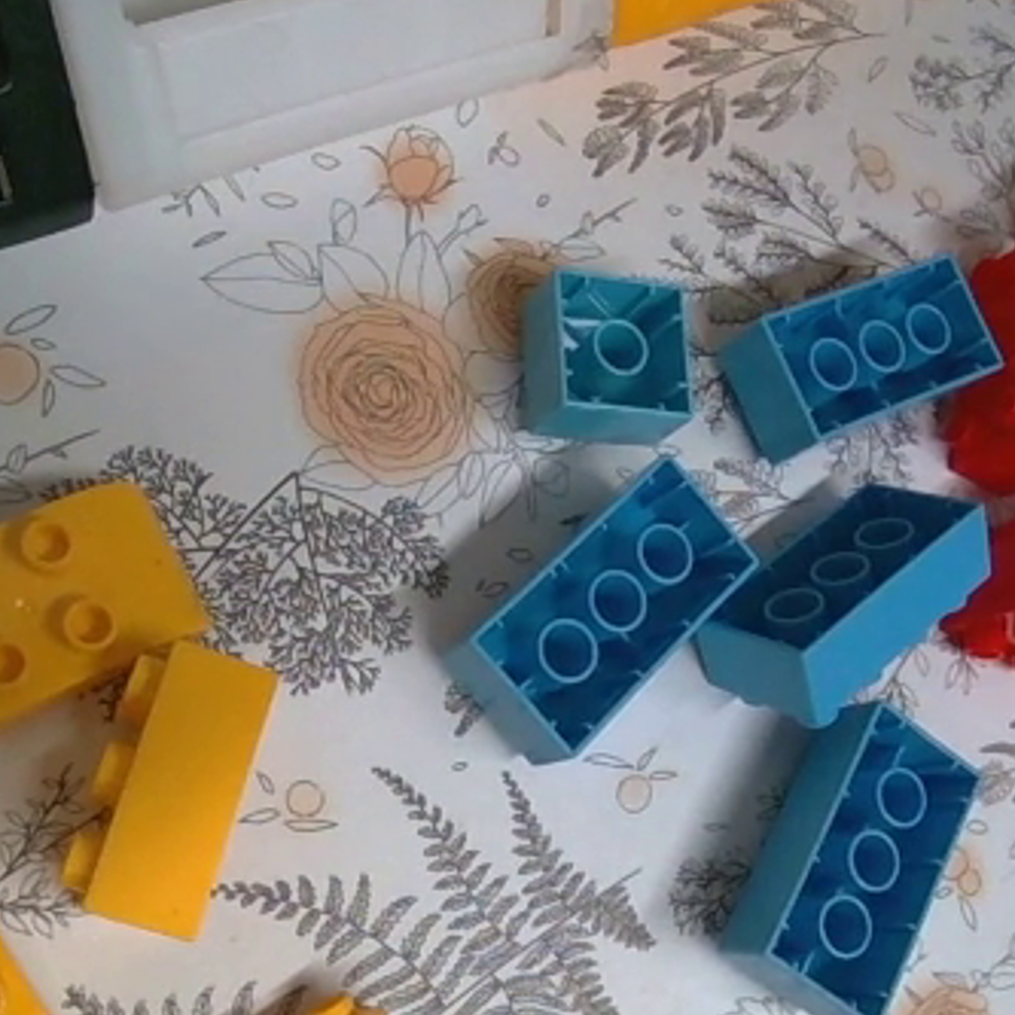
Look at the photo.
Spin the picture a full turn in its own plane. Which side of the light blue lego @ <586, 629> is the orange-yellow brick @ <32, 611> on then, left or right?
Left

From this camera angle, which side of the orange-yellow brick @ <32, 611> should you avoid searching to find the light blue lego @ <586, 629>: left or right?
Left

